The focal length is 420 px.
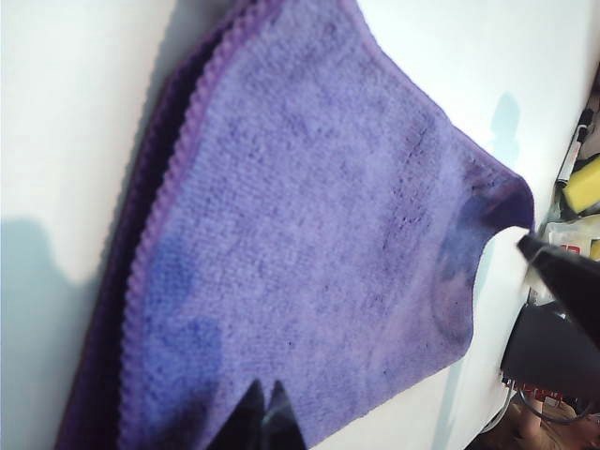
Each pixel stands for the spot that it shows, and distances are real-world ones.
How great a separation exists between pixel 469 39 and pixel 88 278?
21.2cm

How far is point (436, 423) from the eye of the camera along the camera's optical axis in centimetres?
44.3

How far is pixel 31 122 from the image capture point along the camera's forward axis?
0.240 ft

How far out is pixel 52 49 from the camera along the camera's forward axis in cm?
7.3

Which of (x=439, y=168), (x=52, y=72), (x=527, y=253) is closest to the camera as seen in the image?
(x=52, y=72)

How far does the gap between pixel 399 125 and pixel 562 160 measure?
0.62 m

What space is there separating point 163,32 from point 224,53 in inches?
0.51

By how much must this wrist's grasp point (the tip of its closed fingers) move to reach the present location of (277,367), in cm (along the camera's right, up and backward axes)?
(-0.1, -0.9, -4.8)

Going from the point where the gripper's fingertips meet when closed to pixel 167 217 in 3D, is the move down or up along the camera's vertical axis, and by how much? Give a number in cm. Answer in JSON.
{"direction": "up", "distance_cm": 4.0}

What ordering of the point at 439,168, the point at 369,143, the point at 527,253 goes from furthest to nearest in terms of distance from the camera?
the point at 527,253 > the point at 439,168 > the point at 369,143

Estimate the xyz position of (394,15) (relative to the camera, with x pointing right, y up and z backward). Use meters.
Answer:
(0.031, 0.077, -0.156)

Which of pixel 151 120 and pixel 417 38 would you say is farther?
pixel 417 38

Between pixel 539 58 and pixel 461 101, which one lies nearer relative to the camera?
pixel 461 101

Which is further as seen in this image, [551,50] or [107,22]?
[551,50]

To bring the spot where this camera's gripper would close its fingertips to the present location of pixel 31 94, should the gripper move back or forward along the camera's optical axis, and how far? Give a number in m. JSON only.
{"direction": "back", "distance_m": 0.023}

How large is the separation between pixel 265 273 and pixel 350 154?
0.05 m

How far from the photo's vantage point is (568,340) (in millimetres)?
750

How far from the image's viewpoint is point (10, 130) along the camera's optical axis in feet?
0.23

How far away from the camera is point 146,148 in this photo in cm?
8.8

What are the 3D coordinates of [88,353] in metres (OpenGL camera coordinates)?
(-0.047, -0.027, -0.091)

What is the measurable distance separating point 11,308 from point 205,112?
2.08 inches

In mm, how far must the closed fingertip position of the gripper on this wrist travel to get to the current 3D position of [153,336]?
28

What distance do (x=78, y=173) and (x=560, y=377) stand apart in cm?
86.9

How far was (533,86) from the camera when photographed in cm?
36.8

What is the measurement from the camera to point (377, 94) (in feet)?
0.47

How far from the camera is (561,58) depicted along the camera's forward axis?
16.86 inches

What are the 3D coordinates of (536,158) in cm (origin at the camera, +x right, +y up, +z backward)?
(25.5, 7.5, -47.8)
